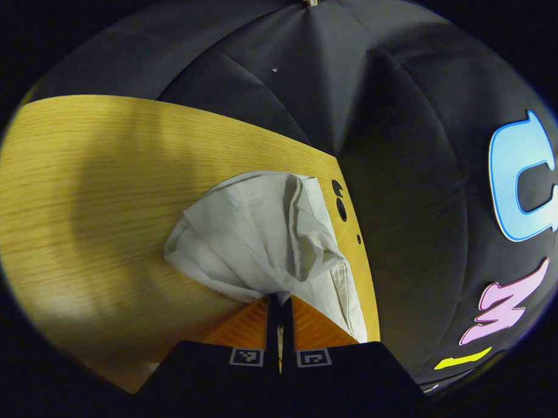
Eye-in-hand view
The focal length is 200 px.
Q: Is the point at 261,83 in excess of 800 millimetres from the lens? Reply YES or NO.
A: NO
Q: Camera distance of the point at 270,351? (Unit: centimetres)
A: ~6.2 centimetres
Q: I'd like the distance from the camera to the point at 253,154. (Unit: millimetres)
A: ~190 millimetres
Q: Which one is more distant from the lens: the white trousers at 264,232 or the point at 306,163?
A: the point at 306,163
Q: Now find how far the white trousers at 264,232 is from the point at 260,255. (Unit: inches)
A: ~1.0 inches
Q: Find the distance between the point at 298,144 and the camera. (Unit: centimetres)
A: ~30.6 centimetres
